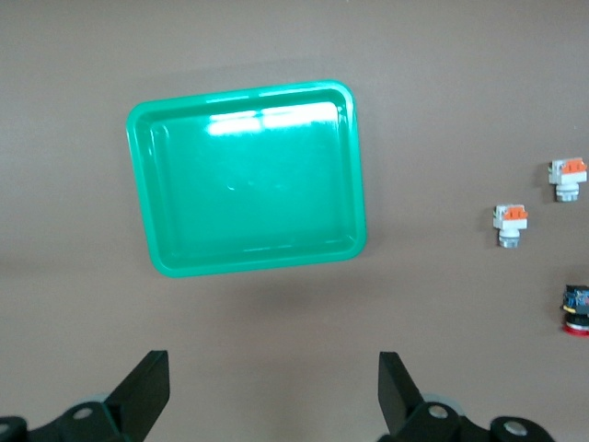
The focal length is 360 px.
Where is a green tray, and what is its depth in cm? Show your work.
Location: (248, 175)
Opposite edges: (138, 191), (359, 167)
Apparent size = √((359 - 138)² + (191 - 167)²) = 222 px
True size ≈ 32.7 cm
Depth = focal length × true size / apparent size = 360 × 32.7 / 222 = 53.0 cm
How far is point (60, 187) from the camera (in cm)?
55.5
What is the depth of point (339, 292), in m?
0.58
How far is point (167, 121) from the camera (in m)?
0.53
